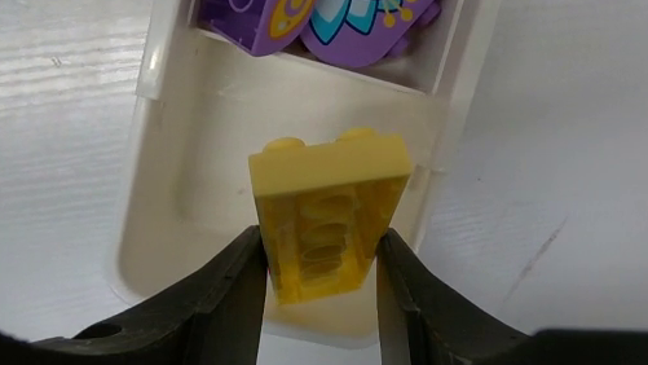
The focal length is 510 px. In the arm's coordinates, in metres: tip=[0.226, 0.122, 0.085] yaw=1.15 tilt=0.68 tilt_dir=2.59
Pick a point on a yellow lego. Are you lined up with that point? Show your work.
Yellow lego: at (327, 196)
Spot straight below the gripper: (321, 241)
Offset right in the image ~ 0.000 m
Offset up in the image ~ 0.025 m
Image right, in the arm's axes = (cos(yaw), sin(yaw)) = (cos(1.15), sin(1.15)) = (0.408, 0.913)
Image up, in the arm's axes = (-sin(yaw), cos(yaw)) = (-0.913, 0.408)
Move = offset right * image right + offset up * image up = 0.000 * (0.408, 0.913) + 0.025 * (-0.913, 0.408) = (-0.023, 0.010) m
New position = tip + move = (0.226, 0.122) + (-0.023, 0.010) = (0.203, 0.132) m
Distance to move = sqrt((-0.023)**2 + 0.010**2) = 0.025 m
Lined up (within 0.02 m)? 0.025 >= 0.02, so no
